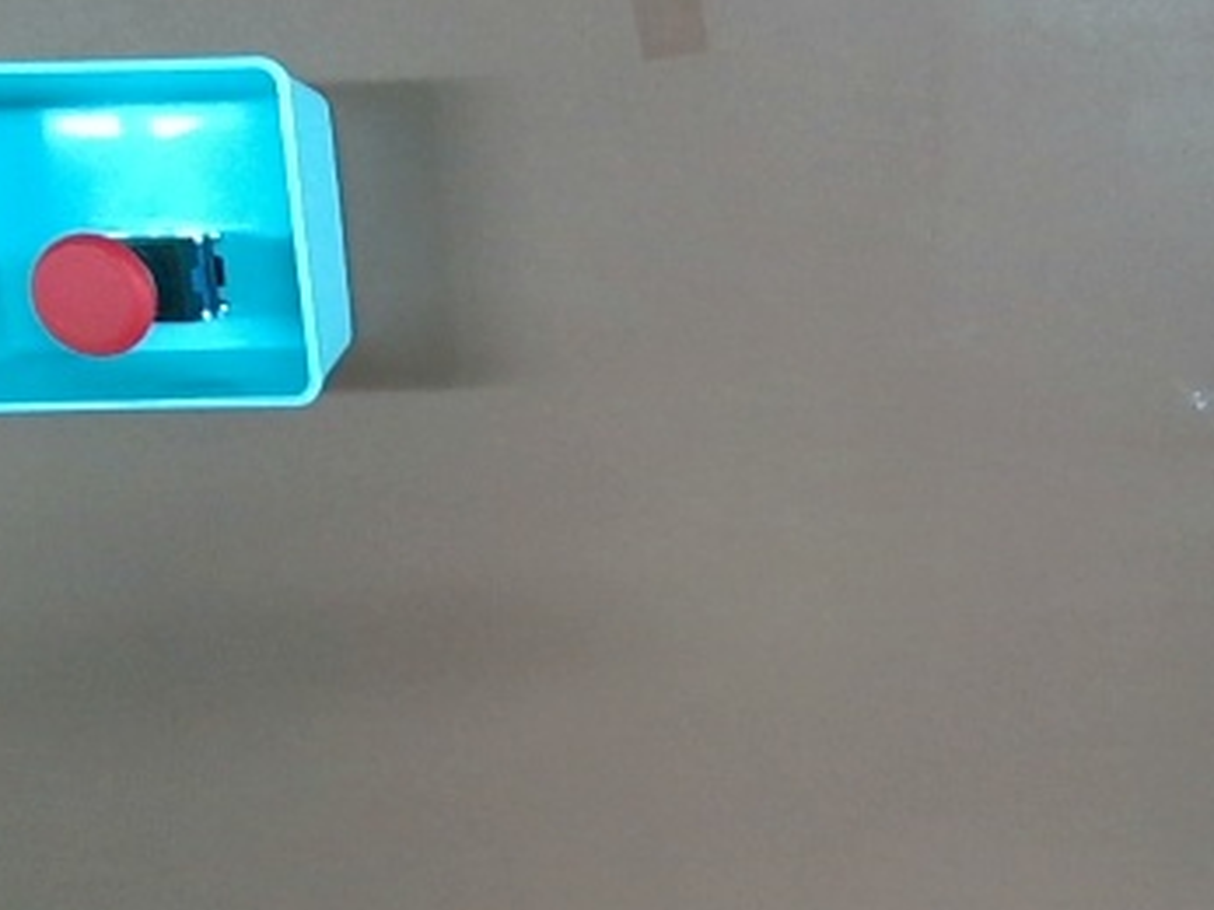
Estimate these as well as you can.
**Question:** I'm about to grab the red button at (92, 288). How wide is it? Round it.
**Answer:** 4 cm

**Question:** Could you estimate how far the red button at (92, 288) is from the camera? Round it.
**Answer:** 42 cm

